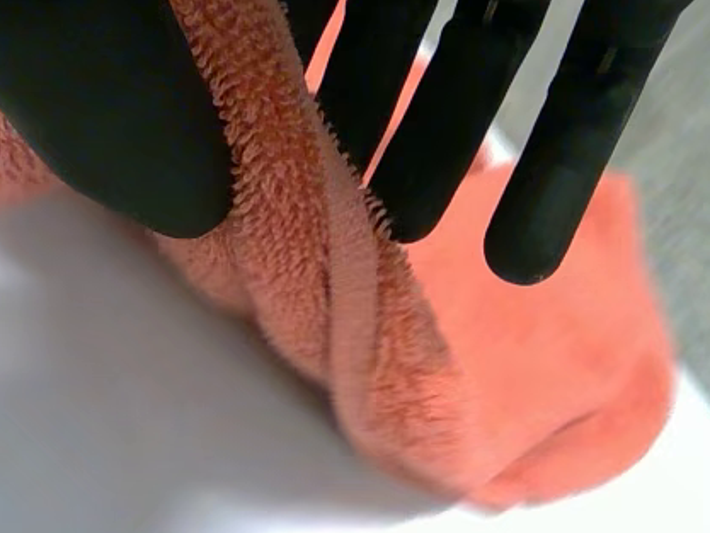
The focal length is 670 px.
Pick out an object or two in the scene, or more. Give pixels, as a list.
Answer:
- towel (526, 351)
- table (34, 504)

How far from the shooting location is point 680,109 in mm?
581

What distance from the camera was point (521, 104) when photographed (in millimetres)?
660

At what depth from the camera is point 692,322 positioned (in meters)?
0.58

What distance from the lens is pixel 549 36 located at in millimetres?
640

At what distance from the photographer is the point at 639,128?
0.60m

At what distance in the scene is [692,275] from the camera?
1.898 ft

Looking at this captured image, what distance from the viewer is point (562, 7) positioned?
631mm

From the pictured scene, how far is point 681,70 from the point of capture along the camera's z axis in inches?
22.83
